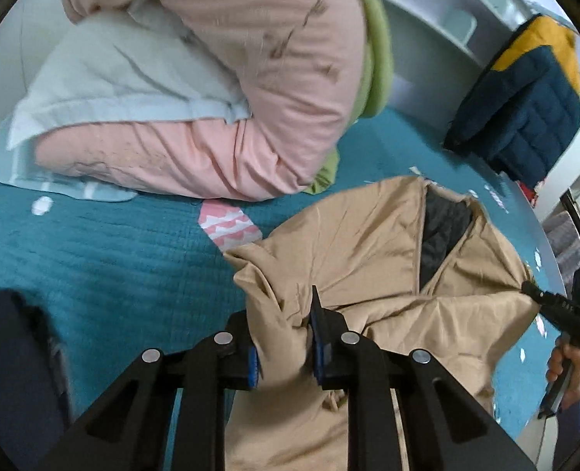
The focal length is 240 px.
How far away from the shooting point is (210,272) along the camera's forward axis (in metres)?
0.262

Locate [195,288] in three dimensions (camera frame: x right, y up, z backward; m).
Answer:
(-0.106, -0.060, -0.246)

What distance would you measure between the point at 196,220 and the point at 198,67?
0.194 metres

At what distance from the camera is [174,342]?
207mm

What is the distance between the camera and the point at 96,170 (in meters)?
0.220

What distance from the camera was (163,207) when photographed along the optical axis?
0.285m

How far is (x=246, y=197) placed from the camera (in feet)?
0.956

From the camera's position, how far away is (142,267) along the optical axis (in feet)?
0.774

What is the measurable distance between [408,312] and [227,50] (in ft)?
1.031

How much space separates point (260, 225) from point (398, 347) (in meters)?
0.225

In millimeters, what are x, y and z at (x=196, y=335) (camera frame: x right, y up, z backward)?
(-97, -104, -218)

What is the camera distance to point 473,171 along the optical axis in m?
0.756

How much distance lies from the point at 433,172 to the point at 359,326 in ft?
1.996

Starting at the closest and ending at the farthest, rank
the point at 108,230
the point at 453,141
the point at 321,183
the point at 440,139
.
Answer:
the point at 108,230 → the point at 321,183 → the point at 453,141 → the point at 440,139

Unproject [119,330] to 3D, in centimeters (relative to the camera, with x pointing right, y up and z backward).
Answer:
(-18.1, -10.2, -18.9)

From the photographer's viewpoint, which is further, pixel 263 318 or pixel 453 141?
pixel 453 141

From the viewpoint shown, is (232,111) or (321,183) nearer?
(232,111)

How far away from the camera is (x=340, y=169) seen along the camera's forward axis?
44.3cm

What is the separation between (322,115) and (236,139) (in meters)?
0.099

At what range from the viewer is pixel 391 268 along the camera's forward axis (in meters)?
0.195

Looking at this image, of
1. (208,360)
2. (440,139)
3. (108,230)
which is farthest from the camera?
(440,139)

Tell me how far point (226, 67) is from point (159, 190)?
0.567 feet

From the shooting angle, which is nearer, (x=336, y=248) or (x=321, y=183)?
(x=336, y=248)
